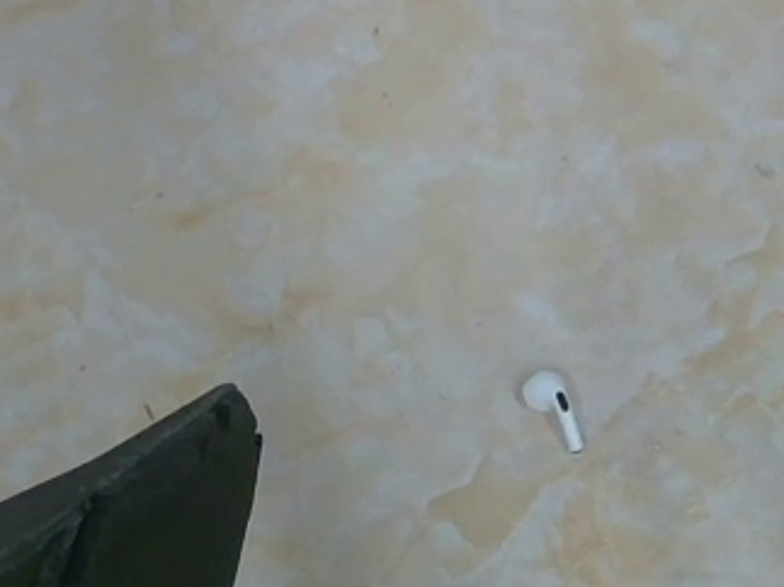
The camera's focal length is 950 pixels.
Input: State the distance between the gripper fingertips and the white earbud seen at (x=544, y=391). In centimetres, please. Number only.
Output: 21.3
